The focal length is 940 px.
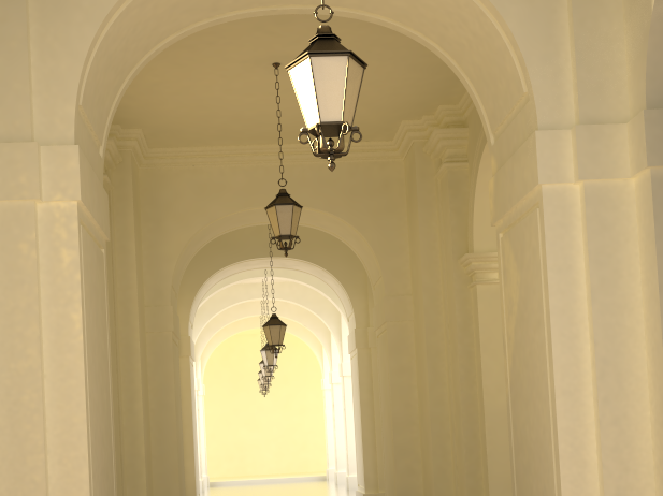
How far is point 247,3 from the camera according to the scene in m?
8.88

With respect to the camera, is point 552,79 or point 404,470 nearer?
point 552,79

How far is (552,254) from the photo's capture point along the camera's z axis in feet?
24.6

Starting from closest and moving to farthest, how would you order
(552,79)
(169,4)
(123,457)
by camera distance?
(552,79) < (169,4) < (123,457)

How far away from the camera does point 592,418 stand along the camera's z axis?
23.8 feet

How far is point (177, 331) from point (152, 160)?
115 inches

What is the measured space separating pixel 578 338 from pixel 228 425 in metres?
35.3

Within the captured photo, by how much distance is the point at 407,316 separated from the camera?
1590 cm

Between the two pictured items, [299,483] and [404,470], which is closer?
[404,470]

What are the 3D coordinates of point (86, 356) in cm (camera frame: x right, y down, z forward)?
(-189, 83, 717)

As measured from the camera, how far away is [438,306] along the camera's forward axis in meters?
15.0

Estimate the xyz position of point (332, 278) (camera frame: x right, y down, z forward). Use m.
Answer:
(0.02, 0.68, 20.86)

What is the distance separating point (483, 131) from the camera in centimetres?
1344

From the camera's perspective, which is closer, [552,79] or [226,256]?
[552,79]

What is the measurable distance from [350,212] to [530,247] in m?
8.45

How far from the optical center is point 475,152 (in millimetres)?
13826

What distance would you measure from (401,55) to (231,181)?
4.43 m

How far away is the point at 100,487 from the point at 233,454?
114 ft

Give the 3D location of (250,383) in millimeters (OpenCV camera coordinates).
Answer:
(-3619, 6067, 41813)

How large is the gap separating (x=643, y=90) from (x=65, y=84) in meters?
4.38

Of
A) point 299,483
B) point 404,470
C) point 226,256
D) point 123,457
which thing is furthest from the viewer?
point 299,483

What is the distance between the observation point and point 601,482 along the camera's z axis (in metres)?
7.11

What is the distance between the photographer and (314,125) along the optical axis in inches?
230
